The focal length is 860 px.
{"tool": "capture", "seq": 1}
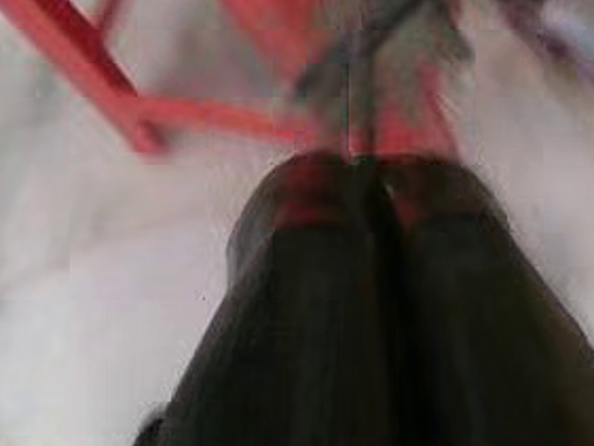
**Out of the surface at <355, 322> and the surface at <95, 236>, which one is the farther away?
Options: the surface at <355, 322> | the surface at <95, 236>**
the surface at <95, 236>

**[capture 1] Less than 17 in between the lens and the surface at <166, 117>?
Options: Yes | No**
No

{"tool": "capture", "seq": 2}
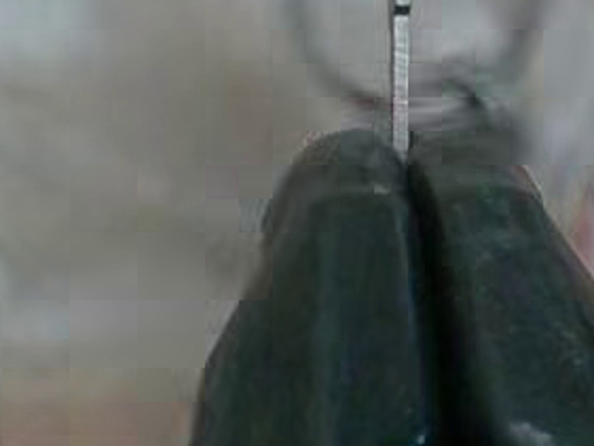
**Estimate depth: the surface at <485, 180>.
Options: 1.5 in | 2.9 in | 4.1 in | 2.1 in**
2.9 in

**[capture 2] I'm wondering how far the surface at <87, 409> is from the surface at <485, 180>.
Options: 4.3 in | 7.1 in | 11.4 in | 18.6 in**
7.1 in

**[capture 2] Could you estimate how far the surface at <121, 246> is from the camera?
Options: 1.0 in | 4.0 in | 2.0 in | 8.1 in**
8.1 in

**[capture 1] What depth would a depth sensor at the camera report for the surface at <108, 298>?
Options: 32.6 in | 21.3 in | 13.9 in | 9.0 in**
32.6 in

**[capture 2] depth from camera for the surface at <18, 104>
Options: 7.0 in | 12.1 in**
7.0 in

